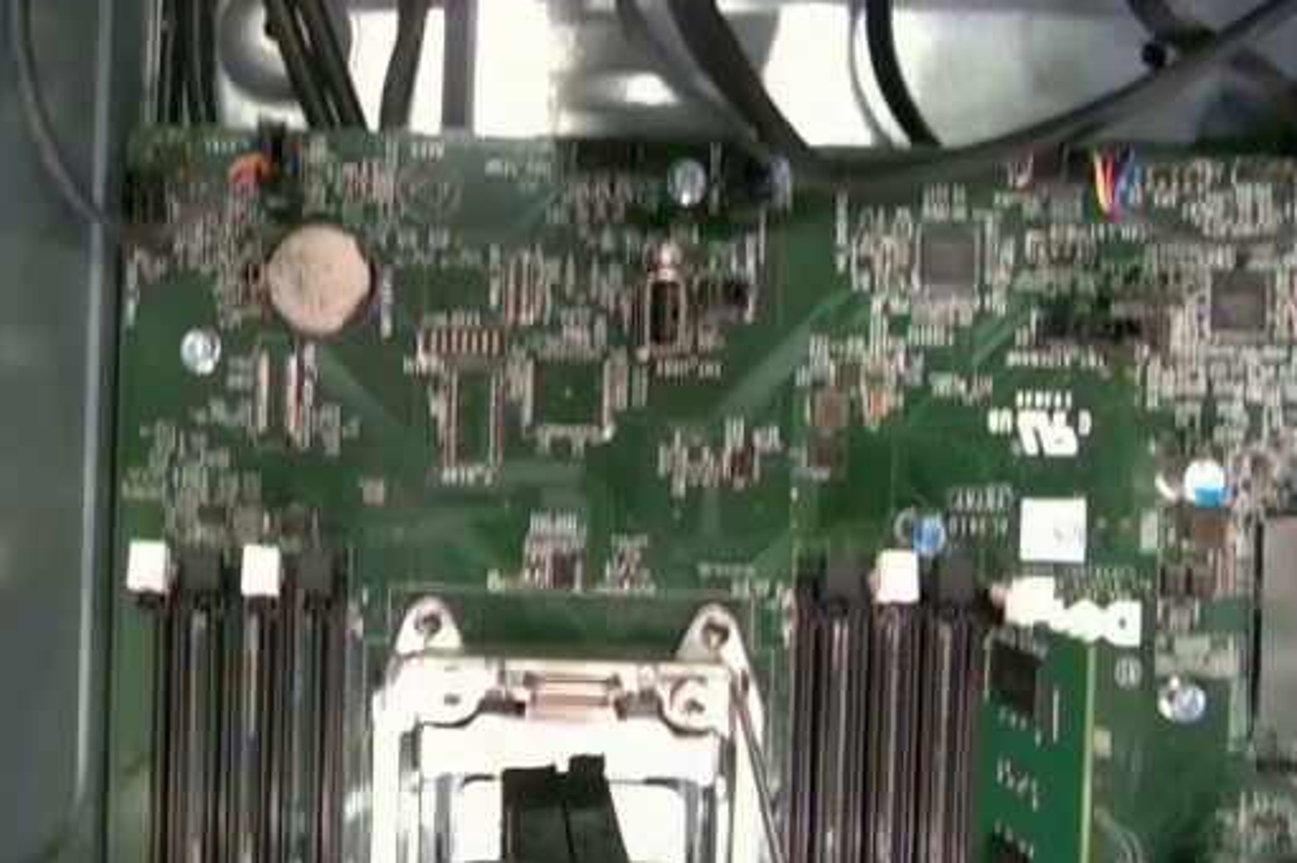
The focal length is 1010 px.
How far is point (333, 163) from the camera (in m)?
0.20
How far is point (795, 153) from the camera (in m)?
0.17
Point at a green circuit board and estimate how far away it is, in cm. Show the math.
Location: (582, 392)
Edge pixels: (117, 521), (1255, 585)
Size in the image = √((1255 − 117)² + (585 − 521)²) = 1140 px
True size ≈ 22.5 cm
Distance from the camera = focal length × true size / size in the image = 1010 × 22.5 / 1140 = 19.9 cm
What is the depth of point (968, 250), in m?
0.20
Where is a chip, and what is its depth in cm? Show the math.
Location: (1242, 295)
Edge pixels: (1239, 270), (1239, 333)
Size in the image = 333 − 270 = 63 px
True size ≈ 1.3 cm
Distance from the camera = focal length × true size / size in the image = 1010 × 1.3 / 63 = 20.8 cm
